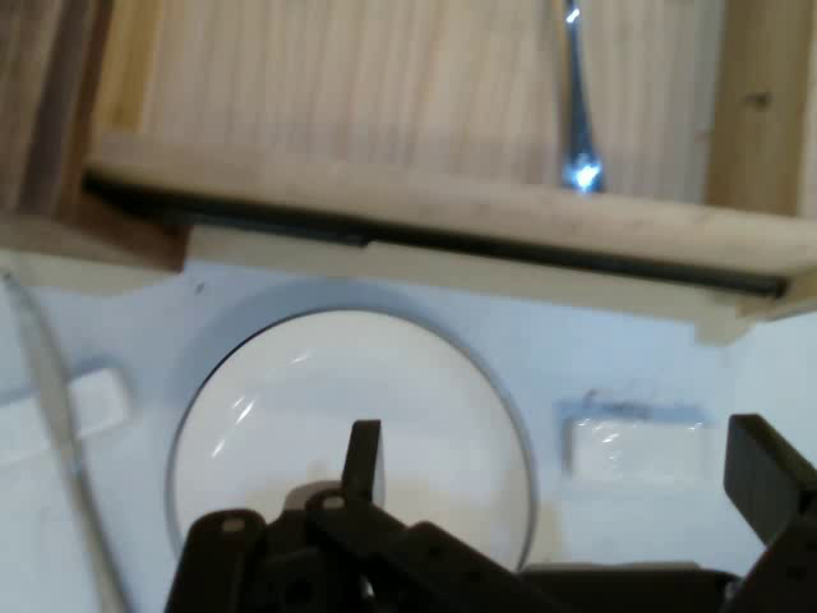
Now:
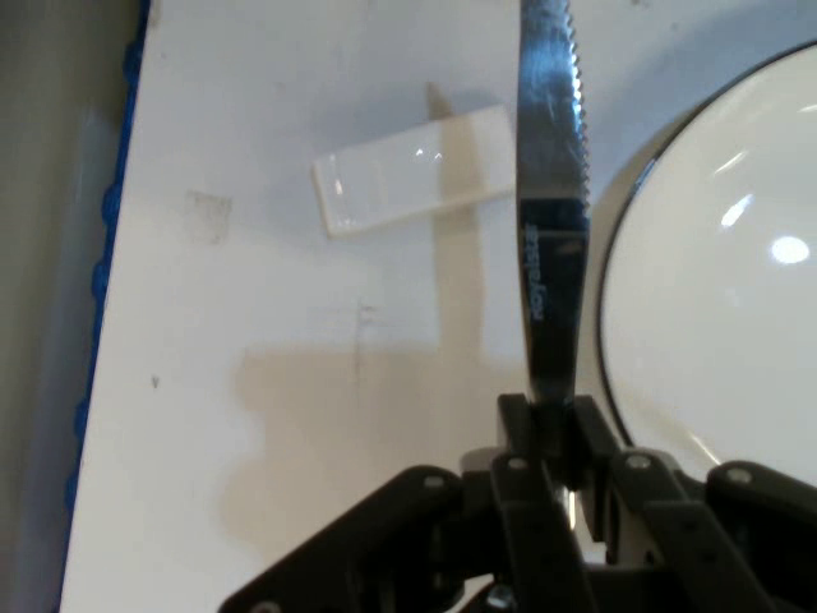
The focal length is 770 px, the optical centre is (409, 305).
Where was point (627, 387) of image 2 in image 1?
hidden
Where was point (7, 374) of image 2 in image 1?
out of view
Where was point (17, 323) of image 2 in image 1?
out of view
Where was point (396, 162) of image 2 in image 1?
[35, 417]
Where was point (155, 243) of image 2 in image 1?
out of view
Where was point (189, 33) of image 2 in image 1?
out of view
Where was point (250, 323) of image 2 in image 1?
out of view
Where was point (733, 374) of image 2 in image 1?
hidden
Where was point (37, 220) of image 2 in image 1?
out of view
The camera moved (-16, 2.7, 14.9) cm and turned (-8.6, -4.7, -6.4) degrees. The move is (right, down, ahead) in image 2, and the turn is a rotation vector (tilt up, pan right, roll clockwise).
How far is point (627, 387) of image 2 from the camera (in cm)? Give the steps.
Same point in image 1: hidden, so can't triangulate
Depth by eye: about 27.4 cm
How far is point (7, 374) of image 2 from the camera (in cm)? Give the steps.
Same point in image 1: out of view, so can't triangulate
Depth by eye: about 64.0 cm
